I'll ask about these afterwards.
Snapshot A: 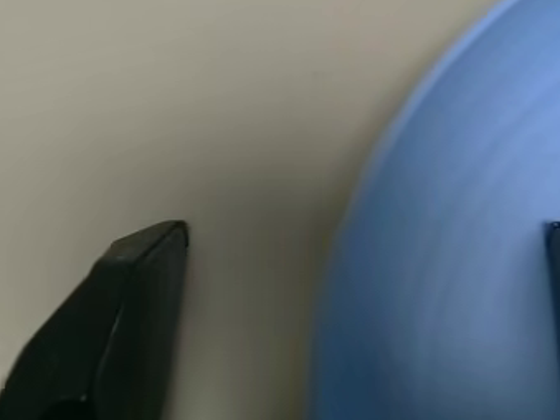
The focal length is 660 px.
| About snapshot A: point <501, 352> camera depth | 11.8cm |
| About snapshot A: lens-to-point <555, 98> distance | 12.3cm |
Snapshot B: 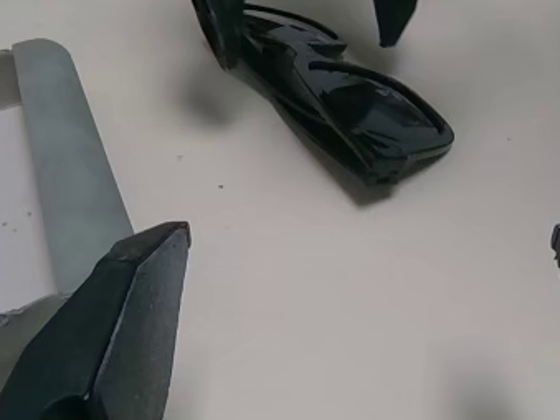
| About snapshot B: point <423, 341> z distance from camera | 17.0cm |
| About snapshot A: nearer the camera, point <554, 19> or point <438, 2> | Point <554, 19> |
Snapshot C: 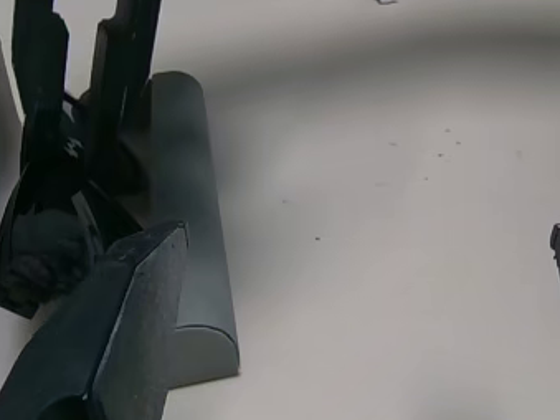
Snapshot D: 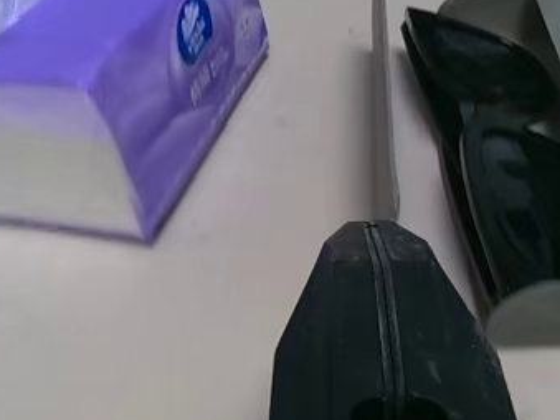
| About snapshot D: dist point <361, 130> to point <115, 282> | 10.6cm |
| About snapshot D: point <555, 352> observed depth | 16.6cm |
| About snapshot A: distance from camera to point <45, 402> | 7.8cm |
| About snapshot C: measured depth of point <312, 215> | 25.0cm |
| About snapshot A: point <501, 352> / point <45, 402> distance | 8.0cm |
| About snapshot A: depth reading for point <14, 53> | 14.6cm |
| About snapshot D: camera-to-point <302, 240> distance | 21.2cm |
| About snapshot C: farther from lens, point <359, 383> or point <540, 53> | Point <540, 53> |
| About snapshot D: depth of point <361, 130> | 24.8cm |
